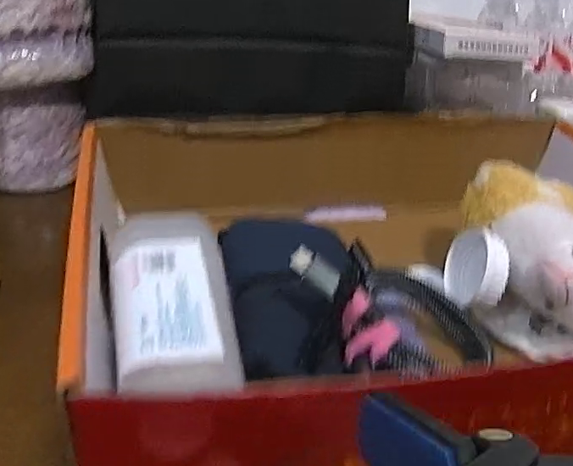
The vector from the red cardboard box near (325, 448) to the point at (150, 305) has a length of 8 cm.
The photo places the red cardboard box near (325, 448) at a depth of 20 cm.
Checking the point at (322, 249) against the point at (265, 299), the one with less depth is the point at (265, 299).
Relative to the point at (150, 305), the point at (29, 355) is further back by 8 cm.
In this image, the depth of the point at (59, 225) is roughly 44 cm.
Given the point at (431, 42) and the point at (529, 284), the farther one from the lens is the point at (431, 42).
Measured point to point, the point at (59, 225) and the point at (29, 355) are 17 cm apart.
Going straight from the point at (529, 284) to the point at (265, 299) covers 13 cm.
